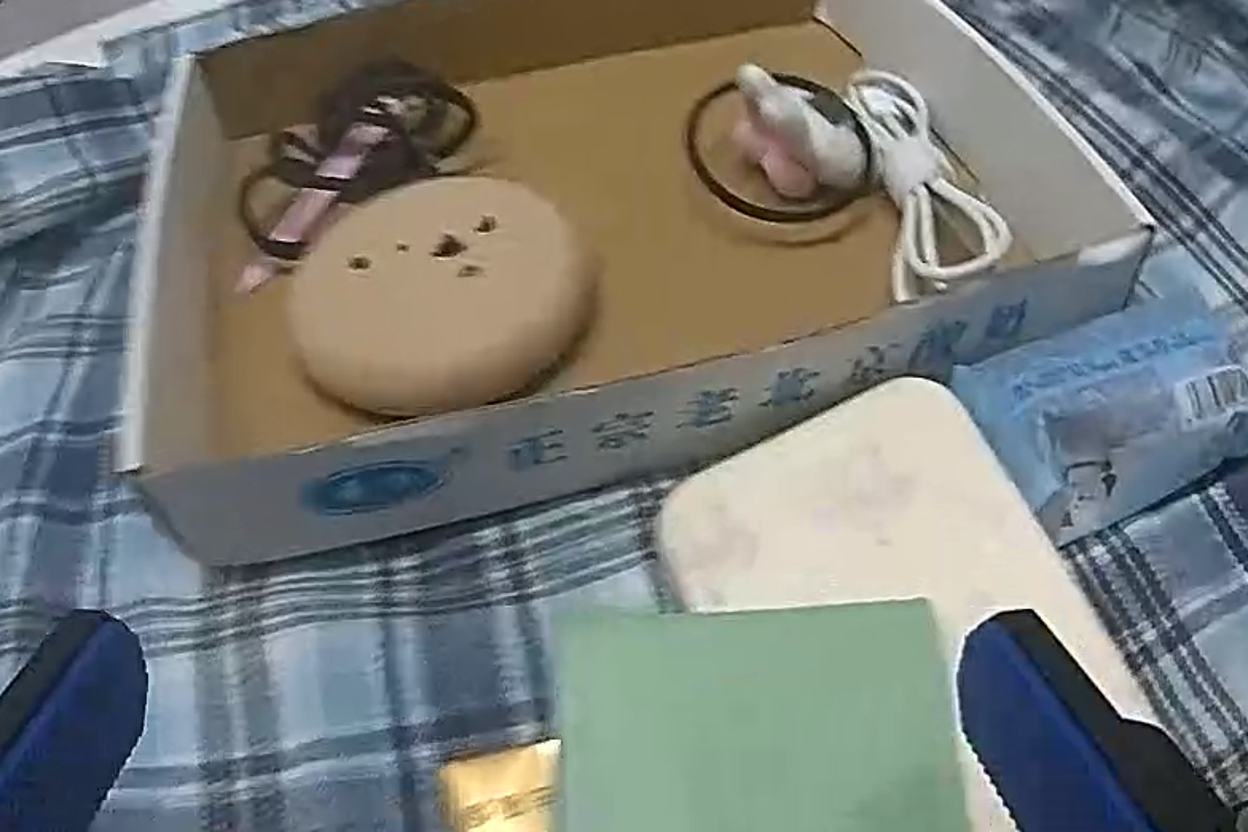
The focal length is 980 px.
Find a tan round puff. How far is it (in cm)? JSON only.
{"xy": [442, 303], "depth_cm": 24.4}
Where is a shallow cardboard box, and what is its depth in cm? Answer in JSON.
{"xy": [973, 80], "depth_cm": 27.1}
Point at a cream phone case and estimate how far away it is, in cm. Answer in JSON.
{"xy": [853, 518], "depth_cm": 18.9}
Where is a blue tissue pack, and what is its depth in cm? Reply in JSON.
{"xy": [1124, 399], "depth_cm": 18.5}
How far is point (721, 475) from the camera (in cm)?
20.5
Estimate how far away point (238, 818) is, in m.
0.175
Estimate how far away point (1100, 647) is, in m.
0.157
